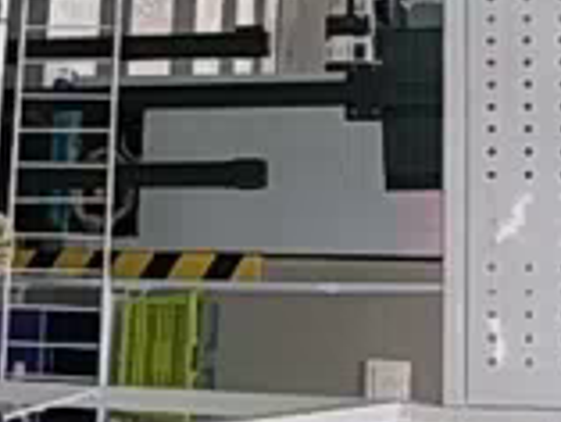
Euclidean the spot at (376, 241)–the spot at (505, 173) (feet):
5.4
the spot at (505, 173) depth from viewpoint (feet):
1.7
the spot at (133, 348) observed depth (feet):
6.3
farther item, the spot at (244, 166) vs the spot at (251, 255):
spot at (251, 255)
farther from camera (the spot at (169, 255) vs the spot at (466, 166)):
spot at (169, 255)
viewer distance to the spot at (376, 241) (feet):
7.1
measured distance the spot at (169, 255) to the spot at (466, 166) (feet):
5.8
